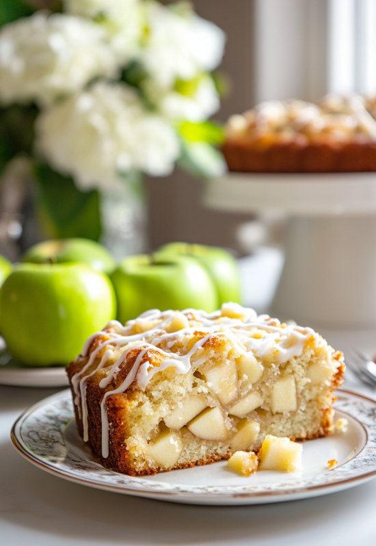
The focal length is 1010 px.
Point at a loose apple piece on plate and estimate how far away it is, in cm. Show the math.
Location: (280, 454)
Edges: (260, 450), (301, 459)
Size in pixels = √((301 − 260)² + (459 − 450)²) = 42 px
True size ≈ 2.0 cm
Depth = focal length × true size / size in pixels = 1010 × 2.0 / 42 = 48.1 cm
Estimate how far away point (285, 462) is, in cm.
48.3
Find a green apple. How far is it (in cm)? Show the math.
Location: (161, 285)
Edges: (113, 285), (213, 285)
Size in pixels = 213 − 113 = 100 px
True size ≈ 6.6 cm
Depth = focal length × true size / size in pixels = 1010 × 6.6 / 100 = 66.7 cm
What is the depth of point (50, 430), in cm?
51.2
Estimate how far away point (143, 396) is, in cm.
49.1
